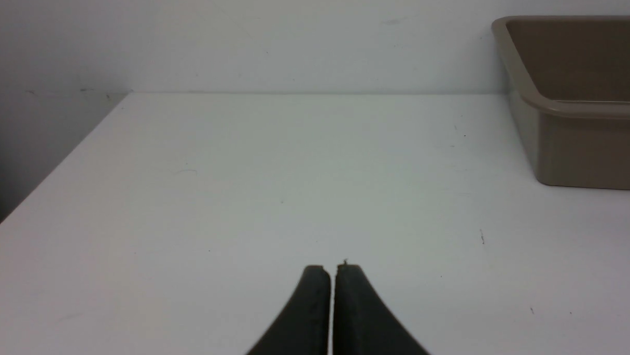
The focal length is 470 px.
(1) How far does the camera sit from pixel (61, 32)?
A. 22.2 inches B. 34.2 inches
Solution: A.
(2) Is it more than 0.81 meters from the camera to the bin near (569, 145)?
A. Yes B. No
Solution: B.
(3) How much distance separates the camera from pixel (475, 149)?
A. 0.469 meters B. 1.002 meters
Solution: A.
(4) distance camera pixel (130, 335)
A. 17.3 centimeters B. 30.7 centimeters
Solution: B.
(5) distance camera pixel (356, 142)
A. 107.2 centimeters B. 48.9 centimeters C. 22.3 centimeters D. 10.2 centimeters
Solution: B.
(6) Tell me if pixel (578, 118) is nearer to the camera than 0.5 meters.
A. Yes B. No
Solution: A.
